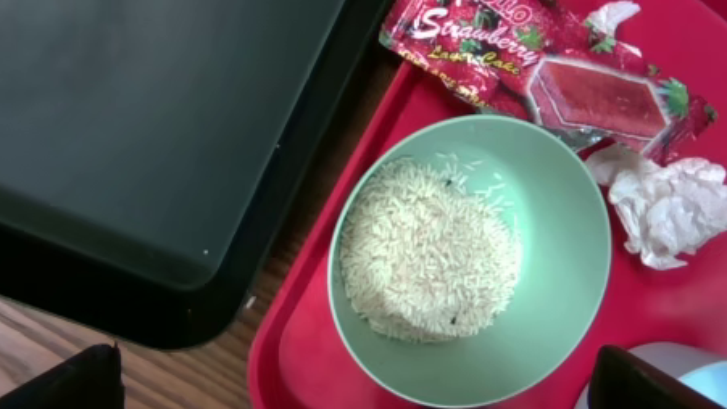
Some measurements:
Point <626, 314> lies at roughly 0.28 m from the camera.
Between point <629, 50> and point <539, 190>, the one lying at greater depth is point <539, 190>.
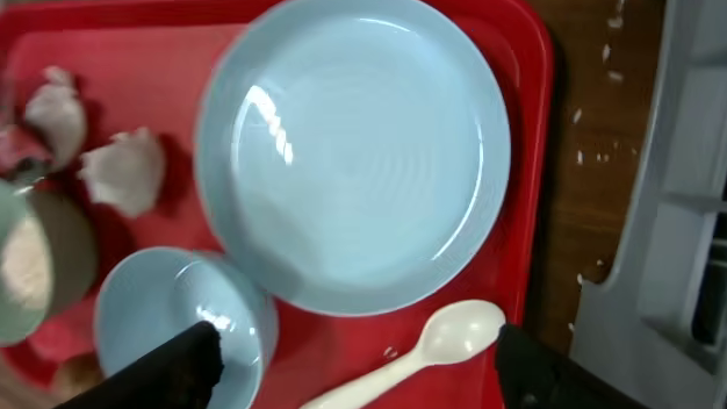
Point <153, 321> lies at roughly 0.26 m from the camera.
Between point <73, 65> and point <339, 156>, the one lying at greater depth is point <73, 65>.
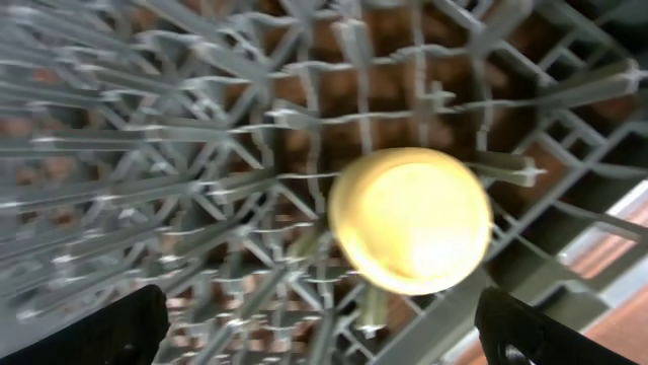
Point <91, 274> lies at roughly 0.29 m from the camera.
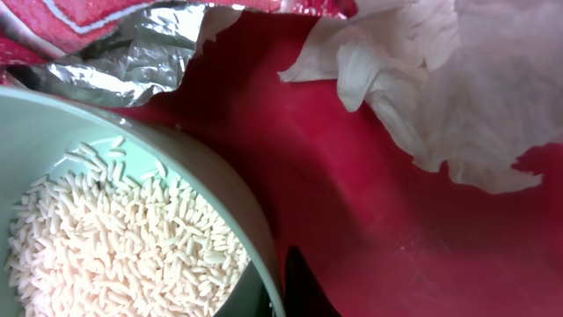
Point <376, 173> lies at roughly 0.10 m from the camera.
